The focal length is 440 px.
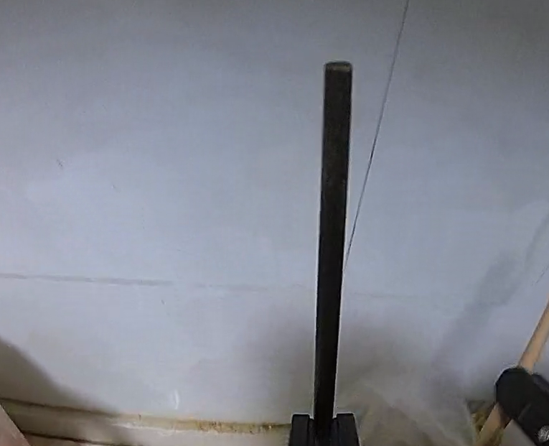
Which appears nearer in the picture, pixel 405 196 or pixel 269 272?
pixel 405 196

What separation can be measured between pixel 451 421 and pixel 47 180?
1.097 feet

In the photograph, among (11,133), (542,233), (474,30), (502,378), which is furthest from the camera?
(542,233)

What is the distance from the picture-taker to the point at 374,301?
0.308m

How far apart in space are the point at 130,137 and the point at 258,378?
23.0 centimetres

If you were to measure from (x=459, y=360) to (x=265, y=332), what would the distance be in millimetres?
175

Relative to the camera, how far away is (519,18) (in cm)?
19.0

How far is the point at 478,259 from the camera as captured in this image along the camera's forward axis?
28.4 centimetres

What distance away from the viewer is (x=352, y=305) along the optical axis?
311mm

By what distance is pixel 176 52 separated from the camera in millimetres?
211

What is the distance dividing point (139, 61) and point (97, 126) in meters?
0.045

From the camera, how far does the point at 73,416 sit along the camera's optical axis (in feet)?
1.300

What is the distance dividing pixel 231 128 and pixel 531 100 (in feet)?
0.556

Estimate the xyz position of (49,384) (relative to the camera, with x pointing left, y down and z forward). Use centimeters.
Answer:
(22.9, 14.7, 37.6)

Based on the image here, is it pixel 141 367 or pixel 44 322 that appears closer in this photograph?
pixel 44 322

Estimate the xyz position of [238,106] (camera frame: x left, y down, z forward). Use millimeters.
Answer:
(20, -62, 229)

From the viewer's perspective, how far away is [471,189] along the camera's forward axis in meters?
0.253

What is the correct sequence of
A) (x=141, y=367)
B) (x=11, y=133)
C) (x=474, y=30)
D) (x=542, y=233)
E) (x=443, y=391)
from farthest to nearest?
(x=141, y=367) > (x=443, y=391) > (x=542, y=233) > (x=11, y=133) > (x=474, y=30)

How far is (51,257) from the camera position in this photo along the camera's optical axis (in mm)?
286

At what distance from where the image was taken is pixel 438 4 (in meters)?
0.192

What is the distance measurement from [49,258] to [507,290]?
339 millimetres

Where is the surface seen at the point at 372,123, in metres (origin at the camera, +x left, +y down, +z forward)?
(-0.051, -0.056, 0.232)
